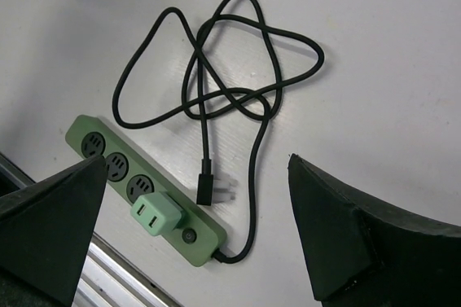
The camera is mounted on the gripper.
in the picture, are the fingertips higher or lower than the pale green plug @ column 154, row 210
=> The fingertips are higher in the picture.
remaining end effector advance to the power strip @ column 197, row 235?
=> Something like 4.9cm.
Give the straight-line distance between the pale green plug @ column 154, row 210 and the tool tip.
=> Close to 18.9cm.
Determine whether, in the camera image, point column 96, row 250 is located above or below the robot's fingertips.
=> Point column 96, row 250 appears below the robot's fingertips in the camera image.
